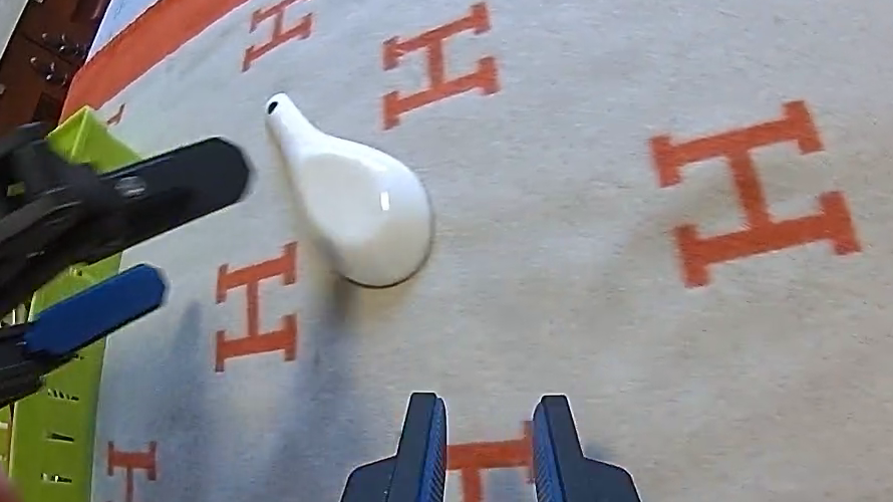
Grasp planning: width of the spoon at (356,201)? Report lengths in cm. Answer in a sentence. A grasp on the spoon at (356,201) requires a jaw opening of about 3.5 cm.
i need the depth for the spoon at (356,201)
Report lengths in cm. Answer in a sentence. The spoon at (356,201) sits 19.3 cm from the camera.
